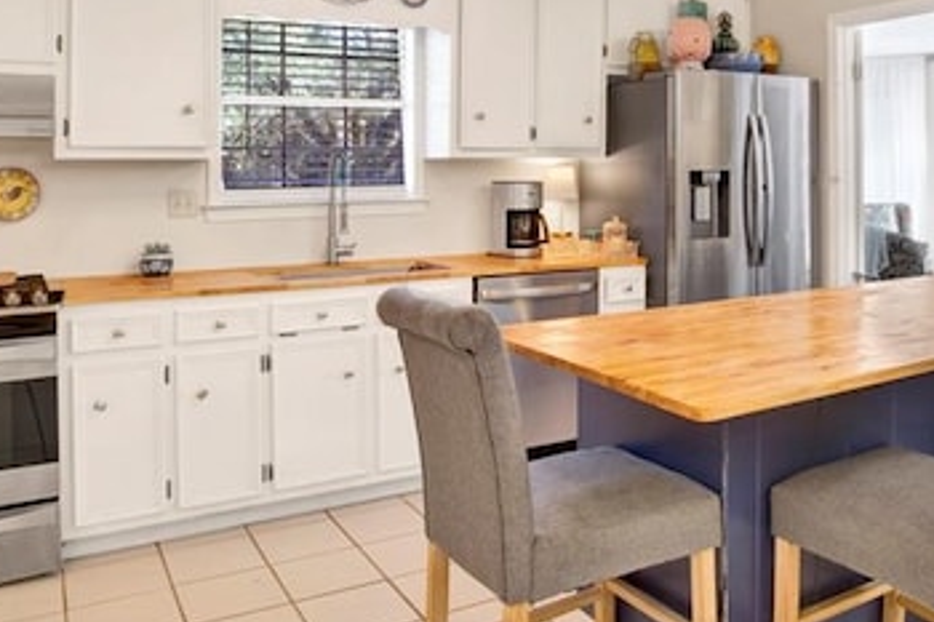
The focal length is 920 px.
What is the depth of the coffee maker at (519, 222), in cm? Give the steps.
Endpoints: (519, 179), (519, 256)
Actual size ~ 36.0 cm
Size in pixels = 256 - 179 = 77 px
Depth = focal length * actual size / size in pixels = 920 * 36.0 / 77 = 430.1 cm
